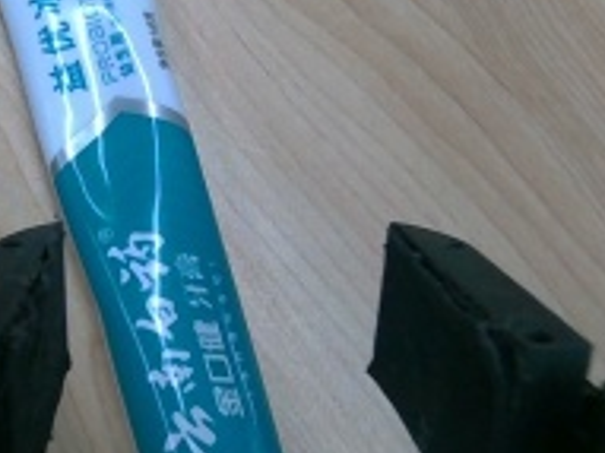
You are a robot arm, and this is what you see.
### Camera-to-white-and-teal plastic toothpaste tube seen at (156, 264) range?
148 millimeters

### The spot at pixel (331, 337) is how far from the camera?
181 millimeters

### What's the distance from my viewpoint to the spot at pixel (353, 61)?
195 millimeters

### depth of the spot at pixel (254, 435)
148 millimeters

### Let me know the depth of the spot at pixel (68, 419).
160 millimeters

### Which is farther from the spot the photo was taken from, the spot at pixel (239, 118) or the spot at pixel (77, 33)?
the spot at pixel (239, 118)

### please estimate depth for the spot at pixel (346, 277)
185 millimeters

